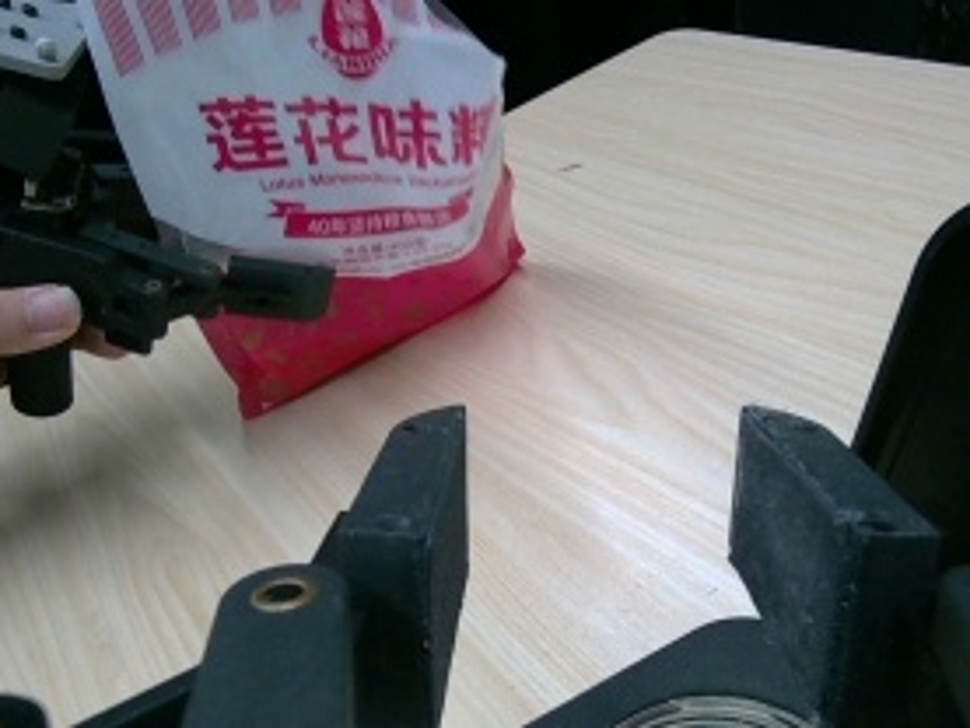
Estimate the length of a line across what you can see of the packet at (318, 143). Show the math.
Physical span ≈ 13.6 cm
Opposite edges: (156, 215), (502, 63)
Apparent span = √((502 - 156)² + (215 - 63)²) = 378 px
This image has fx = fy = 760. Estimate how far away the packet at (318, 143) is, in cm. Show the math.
Distance from the camera = focal length · physical span / apparent span = 760 · 13.6 / 378 = 27.3 cm
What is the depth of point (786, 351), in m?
0.318
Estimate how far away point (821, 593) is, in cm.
7.7
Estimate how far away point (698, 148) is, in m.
0.463
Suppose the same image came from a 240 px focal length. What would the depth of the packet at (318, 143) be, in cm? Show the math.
Distance from the camera = focal length · physical span / apparent span = 240 · 13.6 / 378 = 8.6 cm
